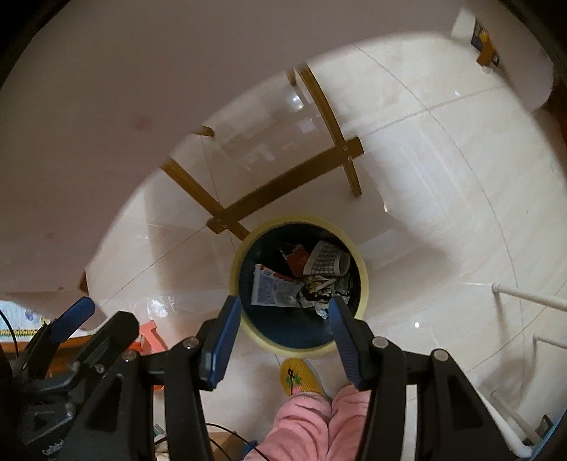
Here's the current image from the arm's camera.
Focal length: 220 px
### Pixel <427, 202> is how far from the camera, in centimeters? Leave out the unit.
48.1

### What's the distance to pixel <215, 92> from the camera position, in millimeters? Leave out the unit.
90

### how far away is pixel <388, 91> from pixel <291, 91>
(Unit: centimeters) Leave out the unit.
36.0

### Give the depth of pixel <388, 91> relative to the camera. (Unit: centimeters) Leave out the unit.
53.2

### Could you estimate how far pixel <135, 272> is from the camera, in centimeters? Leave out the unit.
88.3

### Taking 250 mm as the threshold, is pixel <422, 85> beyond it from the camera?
Yes.

